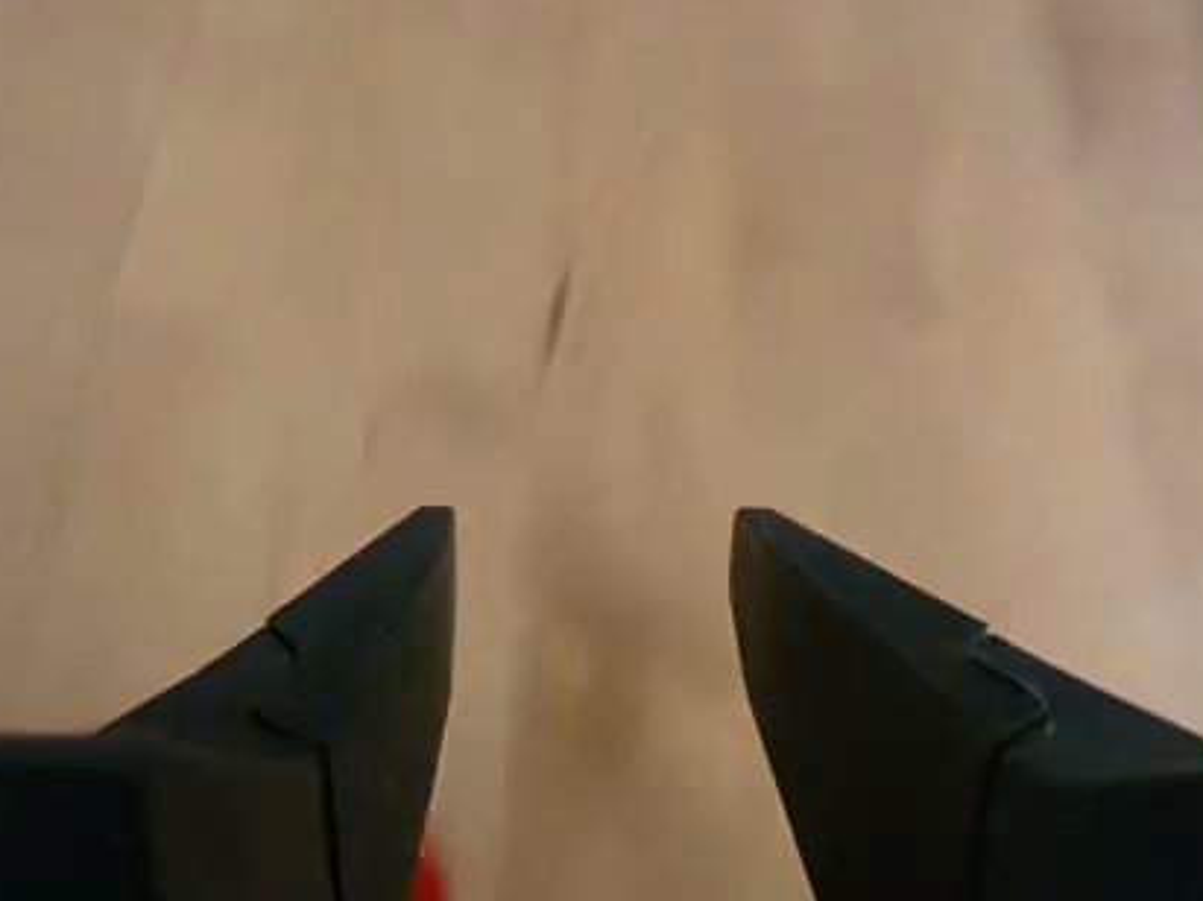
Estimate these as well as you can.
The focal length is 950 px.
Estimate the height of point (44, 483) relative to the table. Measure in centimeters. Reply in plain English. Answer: Measured up from the table, point (44, 483) is at 0.0 centimetres.
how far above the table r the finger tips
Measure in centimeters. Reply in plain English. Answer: The fingertips are 8.2 centimetres off the table.
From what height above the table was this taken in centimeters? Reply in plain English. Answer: The lens's height over the table is 18.7 centimetres.
